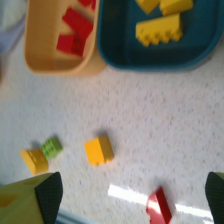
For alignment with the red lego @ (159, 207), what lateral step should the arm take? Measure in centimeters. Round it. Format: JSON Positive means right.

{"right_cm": 4}

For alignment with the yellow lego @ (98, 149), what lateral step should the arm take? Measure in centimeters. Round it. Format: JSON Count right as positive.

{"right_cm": -5}

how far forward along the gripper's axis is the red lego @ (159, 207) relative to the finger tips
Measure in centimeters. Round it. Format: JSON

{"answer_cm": 10}

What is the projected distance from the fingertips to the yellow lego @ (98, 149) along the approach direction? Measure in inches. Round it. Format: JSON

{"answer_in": 7}

